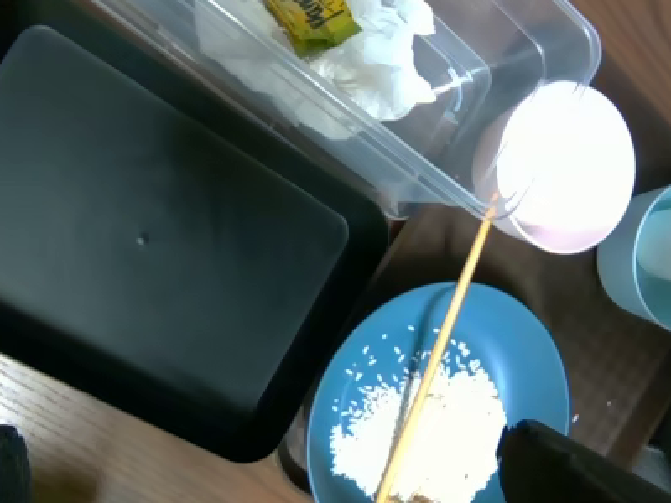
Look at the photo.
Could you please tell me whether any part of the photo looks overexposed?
Yes, the white areas are overexposed.

How far from the camera would you say the spot near (623,265) is, in cm?
45.5 centimetres

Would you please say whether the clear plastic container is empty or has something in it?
It has something in it.

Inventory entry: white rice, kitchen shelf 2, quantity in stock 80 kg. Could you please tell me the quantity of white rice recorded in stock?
The recorded quantity of white rice in stock is 80 kg.

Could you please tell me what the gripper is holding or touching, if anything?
The dark gripper parts at the edges don't appear to be holding anything, though one overlaps the edge of the blue dish in view.

